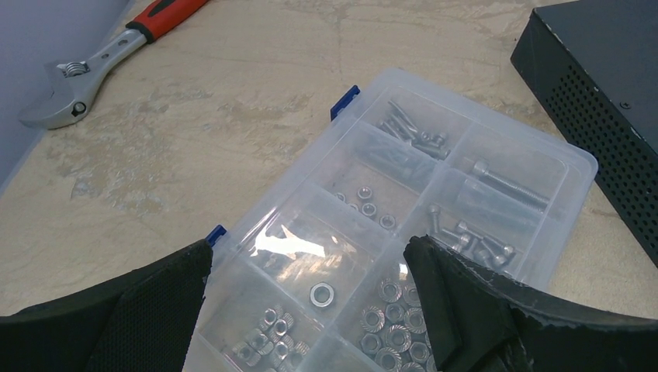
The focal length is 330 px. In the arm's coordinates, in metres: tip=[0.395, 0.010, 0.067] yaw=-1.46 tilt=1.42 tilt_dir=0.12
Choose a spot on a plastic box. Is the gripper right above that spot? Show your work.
Plastic box: pixel (305, 242)
Going straight down, the gripper lands at: (325, 275)
Gap right in the picture ≈ -0.011 m
Gap up in the picture ≈ 0.018 m
Picture right, in the arm's axes = (cos(yaw), sin(yaw)) = (cos(-1.46), sin(-1.46)) = (0.111, -0.994)
Picture up, in the arm's axes = (-sin(yaw), cos(yaw)) = (0.994, 0.111)
Move = gap right × picture right + gap up × picture up = -0.011 × (0.111, -0.994) + 0.018 × (0.994, 0.111) = (0.017, 0.013) m
New position = tip + move = (0.395, 0.010) + (0.017, 0.013) = (0.412, 0.023) m
Length of the move = √(0.017² + 0.013²) = 0.021 m
Lined up (within 0.02 m)? 0.021 ≥ 0.02, so no
